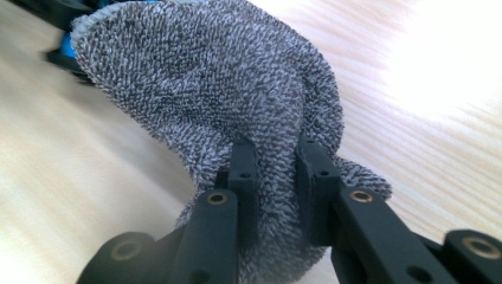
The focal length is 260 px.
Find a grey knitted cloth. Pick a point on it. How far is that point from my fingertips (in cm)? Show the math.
Where the fingertips would meet: pixel (270, 156), depth ≈ 11.2 cm
Grey knitted cloth: pixel (213, 73), depth ≈ 9.3 cm
Ahead = object depth − fingertip depth = 9.3 − 11.2 = -1.9 cm
Right of the fingertips ≈ -2.2 cm
Down from the fingertips ≈ -3.1 cm
Straight-line distance = √(ahead² + right² + down²) = √((-1.9)² + (-2.2)² + (-3.1)²) = 4.2 cm
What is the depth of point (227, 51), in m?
0.09
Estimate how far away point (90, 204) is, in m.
0.15
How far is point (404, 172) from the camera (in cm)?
16.6
